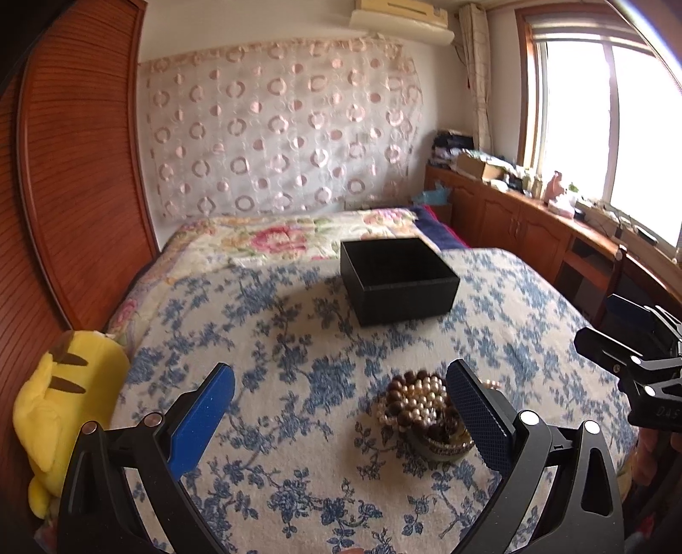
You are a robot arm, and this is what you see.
the surface at <173, 224> camera depth: 188.6cm
the surface at <336, 382> depth (from camera): 24.9cm
greater camera distance (the surface at <304, 67>, the surface at <316, 248>): the surface at <304, 67>
the surface at <400, 447> distance from viewpoint: 19.0cm
